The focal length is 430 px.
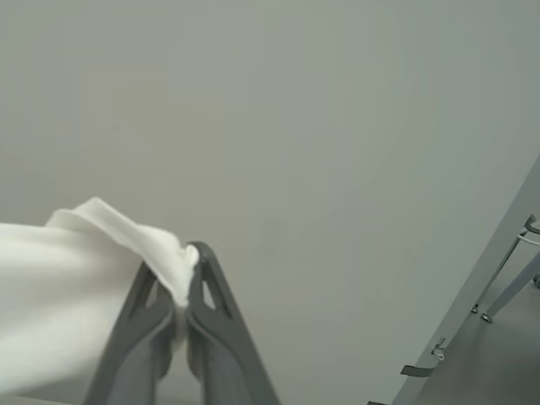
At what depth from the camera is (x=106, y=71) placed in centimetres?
43.9

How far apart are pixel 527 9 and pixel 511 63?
4.7 cm

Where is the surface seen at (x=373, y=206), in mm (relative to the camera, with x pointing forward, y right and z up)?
(521, 112, -5)

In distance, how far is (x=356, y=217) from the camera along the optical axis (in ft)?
1.727

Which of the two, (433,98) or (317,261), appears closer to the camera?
(433,98)

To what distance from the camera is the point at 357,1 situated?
1.402 feet

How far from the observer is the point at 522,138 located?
490 millimetres

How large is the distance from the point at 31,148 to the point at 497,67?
0.497 metres

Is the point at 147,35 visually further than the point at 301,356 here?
No

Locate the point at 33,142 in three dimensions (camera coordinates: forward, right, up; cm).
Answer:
(46.7, -28.2, 7.4)

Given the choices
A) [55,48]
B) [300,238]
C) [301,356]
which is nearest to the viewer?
[55,48]

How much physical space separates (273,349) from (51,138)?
41.5cm

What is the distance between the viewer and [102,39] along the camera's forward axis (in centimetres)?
42.5

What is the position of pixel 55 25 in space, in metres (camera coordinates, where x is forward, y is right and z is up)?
(0.415, -0.223, 0.190)

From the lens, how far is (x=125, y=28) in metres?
0.422

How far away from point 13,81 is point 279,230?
0.358 m

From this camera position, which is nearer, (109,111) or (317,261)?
(109,111)

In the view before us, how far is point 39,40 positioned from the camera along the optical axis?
1.378ft

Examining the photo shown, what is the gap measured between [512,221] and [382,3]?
270 mm

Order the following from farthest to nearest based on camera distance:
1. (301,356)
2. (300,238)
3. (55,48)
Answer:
(301,356) → (300,238) → (55,48)

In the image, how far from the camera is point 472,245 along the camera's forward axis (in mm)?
543

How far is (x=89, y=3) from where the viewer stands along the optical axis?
41.0cm

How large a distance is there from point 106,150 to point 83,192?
6.6 centimetres
